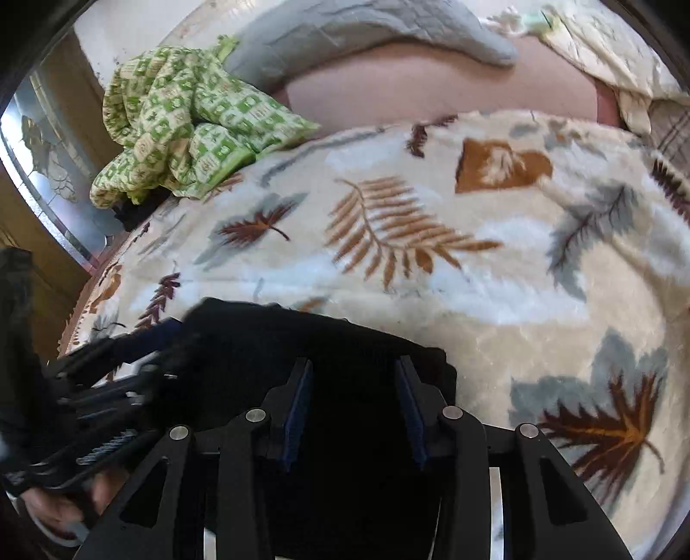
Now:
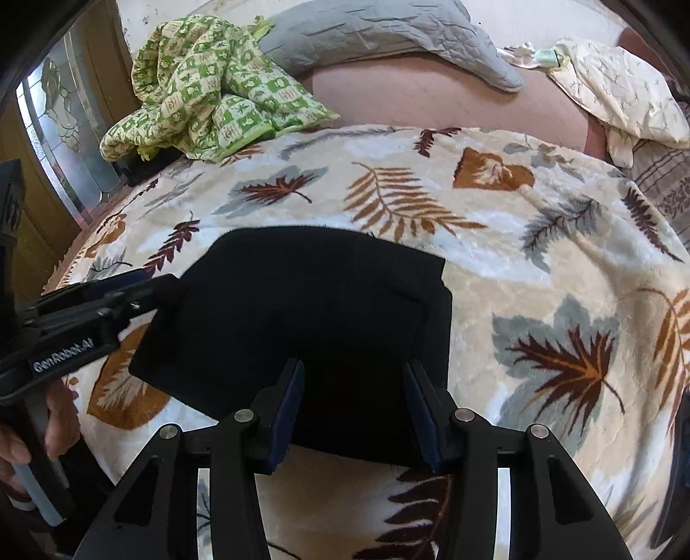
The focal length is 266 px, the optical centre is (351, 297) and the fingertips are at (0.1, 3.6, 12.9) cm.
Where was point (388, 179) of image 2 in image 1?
[375, 195]
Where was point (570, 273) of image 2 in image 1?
[609, 295]
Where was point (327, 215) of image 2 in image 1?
[305, 257]
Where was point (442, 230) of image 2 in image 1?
[442, 263]
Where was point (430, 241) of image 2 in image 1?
[426, 285]
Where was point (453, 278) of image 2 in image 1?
[457, 338]
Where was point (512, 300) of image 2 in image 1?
[538, 353]
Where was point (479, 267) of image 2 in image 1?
[494, 311]
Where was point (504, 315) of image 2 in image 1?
[528, 379]
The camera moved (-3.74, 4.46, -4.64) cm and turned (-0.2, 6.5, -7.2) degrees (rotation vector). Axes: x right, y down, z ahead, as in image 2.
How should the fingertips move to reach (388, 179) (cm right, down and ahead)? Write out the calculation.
Same point in image 1: (375, 195)
Lens distortion: small
With the camera's turn undone = (375, 195) rotated by (0.2, -6.5, 7.2) degrees = (357, 197)
Parallax in x = 357 − 388 = -31 px
Pixels from centre = 357 − 351 = 6 px
Depth = (focal length × move right − pixels from centre × move ahead) / parallax = (266 × (-3.74) − 6 × (-4.64)) / (-31) = (-994.84 − (-27.84)) / (-31) = -967 / (-31) = 31.2 cm
Right of the camera ≈ 4.6 cm
Down from the camera ≈ -15.0 cm
From the fingertips = (right, down, depth) − fingertips = (4.6, -15.0, 31.2) − (0.1, 3.6, 12.9) = (4.5, -18.6, 18.3) cm
Is that point where the fingertips would close? no
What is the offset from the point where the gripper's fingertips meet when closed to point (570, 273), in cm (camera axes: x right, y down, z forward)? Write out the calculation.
Same point in image 1: (609, 295)
Lens distortion: too large to triangulate
Estimated depth ≈ 19.3 cm
Right of the camera ≈ 21.2 cm
Down from the camera ≈ -2.3 cm
From the fingertips = (right, down, depth) − fingertips = (21.2, -2.3, 19.3) − (0.1, 3.6, 12.9) = (21.1, -5.9, 6.4) cm
Is that point where the fingertips would close? no
